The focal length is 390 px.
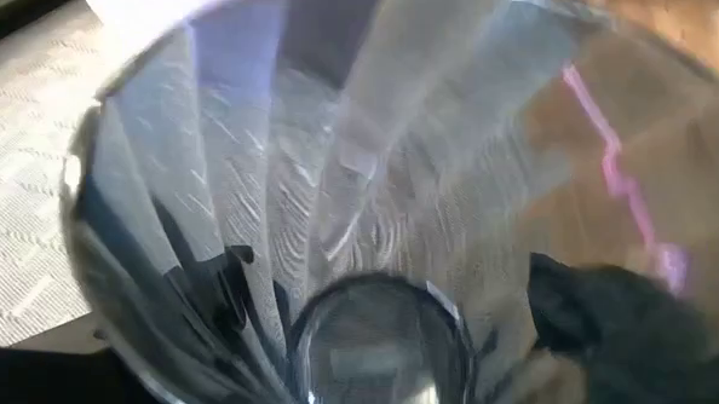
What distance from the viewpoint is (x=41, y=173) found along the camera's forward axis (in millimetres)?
209

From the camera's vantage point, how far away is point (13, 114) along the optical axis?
240mm

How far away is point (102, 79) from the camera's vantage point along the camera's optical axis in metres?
0.264

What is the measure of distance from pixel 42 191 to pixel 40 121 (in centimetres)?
6.3

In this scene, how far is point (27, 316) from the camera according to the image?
0.159 meters

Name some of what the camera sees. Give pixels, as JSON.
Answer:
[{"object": "glass", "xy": [369, 162]}]

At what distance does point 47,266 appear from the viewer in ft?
0.569

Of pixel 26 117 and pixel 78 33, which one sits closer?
pixel 26 117

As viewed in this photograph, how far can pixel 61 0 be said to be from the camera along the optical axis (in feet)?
1.078

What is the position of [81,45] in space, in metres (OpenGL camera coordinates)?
(-0.209, 0.118, -0.292)

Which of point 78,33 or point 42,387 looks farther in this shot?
point 78,33

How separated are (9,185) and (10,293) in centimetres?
7.0

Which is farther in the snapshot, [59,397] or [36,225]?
[36,225]

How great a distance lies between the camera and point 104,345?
58 millimetres

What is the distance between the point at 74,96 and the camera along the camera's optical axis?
0.824 feet

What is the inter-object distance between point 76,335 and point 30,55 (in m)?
0.324

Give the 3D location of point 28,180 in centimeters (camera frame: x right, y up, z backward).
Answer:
(-17.5, 1.1, -20.6)
